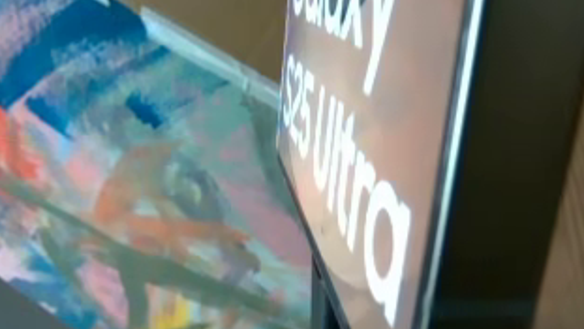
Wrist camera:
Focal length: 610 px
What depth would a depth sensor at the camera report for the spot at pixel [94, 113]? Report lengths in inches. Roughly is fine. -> 38 in
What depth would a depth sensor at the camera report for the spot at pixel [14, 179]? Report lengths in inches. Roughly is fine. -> 42 in
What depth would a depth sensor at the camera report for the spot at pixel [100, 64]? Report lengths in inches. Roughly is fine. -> 35 in
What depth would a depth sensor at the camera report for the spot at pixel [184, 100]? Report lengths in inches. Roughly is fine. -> 36 in
